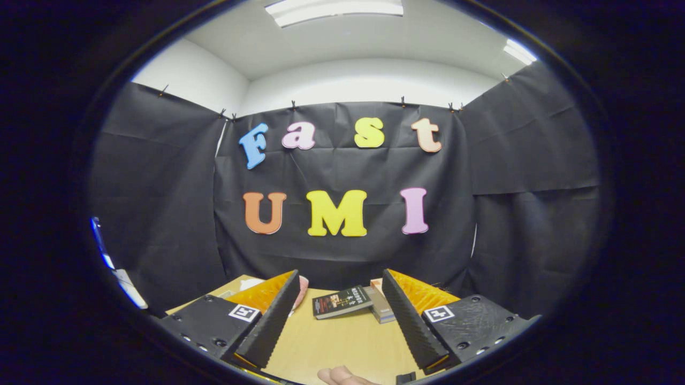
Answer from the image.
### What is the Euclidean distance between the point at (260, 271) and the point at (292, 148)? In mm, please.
About 1026 mm.

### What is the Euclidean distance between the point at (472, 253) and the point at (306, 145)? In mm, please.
About 1423 mm.

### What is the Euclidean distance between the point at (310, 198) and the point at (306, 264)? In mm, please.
About 487 mm.

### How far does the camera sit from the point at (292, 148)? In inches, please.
Around 43.8 in.

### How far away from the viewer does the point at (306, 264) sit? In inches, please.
The camera is 38.7 in from the point at (306, 264).

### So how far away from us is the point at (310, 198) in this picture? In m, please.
That's 1.049 m.

